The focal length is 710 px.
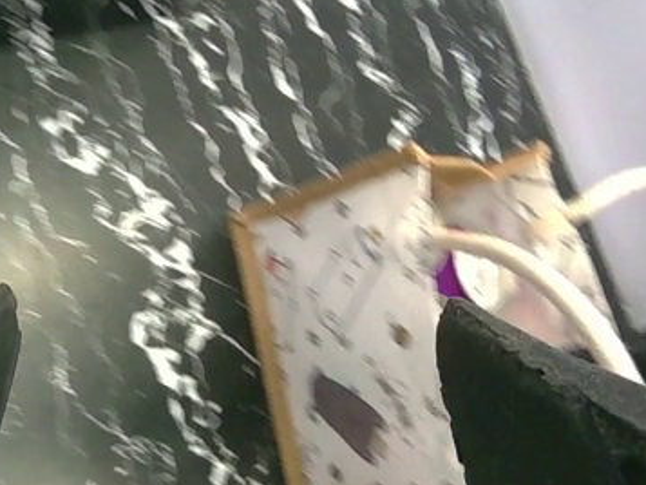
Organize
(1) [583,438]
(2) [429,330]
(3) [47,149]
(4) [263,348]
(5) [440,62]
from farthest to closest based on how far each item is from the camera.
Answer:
(5) [440,62] → (4) [263,348] → (3) [47,149] → (2) [429,330] → (1) [583,438]

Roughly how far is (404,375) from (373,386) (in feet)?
0.078

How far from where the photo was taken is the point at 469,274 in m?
0.442

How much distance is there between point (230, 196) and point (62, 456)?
20.1cm

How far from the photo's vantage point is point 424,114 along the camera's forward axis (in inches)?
25.41

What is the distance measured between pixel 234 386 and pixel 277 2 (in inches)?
11.88

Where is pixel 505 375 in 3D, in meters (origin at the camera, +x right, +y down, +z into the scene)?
(0.028, 0.020, 0.115)

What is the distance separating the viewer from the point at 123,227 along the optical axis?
1.398 ft

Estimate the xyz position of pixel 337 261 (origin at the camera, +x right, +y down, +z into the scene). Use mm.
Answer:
(7, 11, 412)

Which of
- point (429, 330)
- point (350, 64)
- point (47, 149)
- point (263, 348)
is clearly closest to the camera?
point (429, 330)

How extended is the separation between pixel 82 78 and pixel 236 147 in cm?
11.8

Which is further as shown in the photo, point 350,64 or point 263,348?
point 350,64

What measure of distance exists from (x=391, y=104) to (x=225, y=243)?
226mm

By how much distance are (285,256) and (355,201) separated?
6.9 cm

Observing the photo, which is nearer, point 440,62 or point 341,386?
point 341,386

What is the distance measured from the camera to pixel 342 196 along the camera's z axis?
40.9cm

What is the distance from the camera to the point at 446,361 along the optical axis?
0.477ft

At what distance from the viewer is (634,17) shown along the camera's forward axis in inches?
29.38

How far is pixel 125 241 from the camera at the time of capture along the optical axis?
42.4 cm

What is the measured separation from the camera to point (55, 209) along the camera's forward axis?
39.9cm

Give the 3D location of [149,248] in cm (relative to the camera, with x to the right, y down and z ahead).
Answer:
(-10.8, 0.4, 43.4)

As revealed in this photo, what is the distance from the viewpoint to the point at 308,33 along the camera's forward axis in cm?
57.4

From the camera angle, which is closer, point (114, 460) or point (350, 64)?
point (114, 460)
